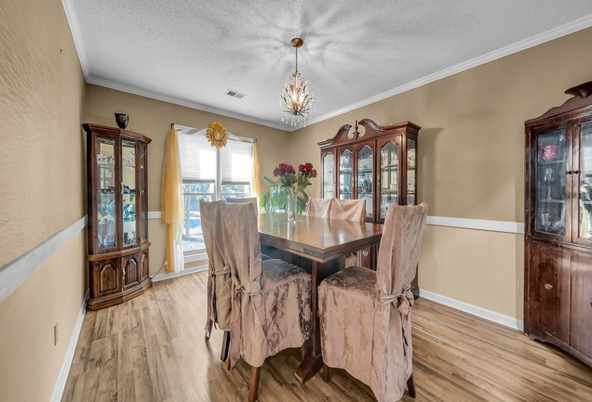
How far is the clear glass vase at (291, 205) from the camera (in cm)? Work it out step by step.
Edge pixels: (292, 193), (292, 221)
Physical span ≈ 27.6 cm
Apparent span = 221 − 193 = 28 px
Focal length ≈ 240 px
Distance = focal length × physical span / apparent span = 240 × 27.6 / 28 = 236.6 cm
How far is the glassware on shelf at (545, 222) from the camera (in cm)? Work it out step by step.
Edge pixels: (545, 213), (547, 232)
Physical span ≈ 15.7 cm
Apparent span = √((547 − 545)² + (232 − 213)²) = 19 px
Distance = focal length × physical span / apparent span = 240 × 15.7 / 19 = 198.3 cm
